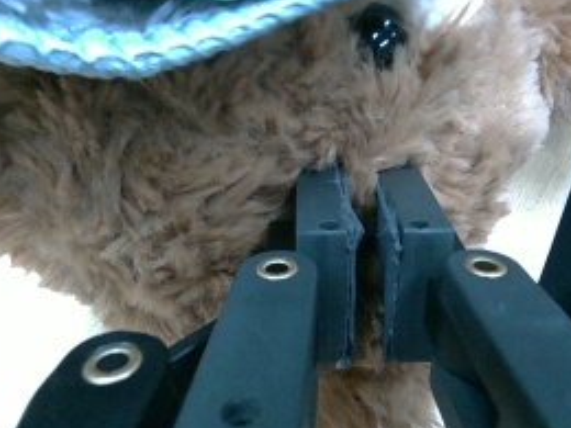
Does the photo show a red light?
No
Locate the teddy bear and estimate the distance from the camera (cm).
(189, 200), 11.3cm
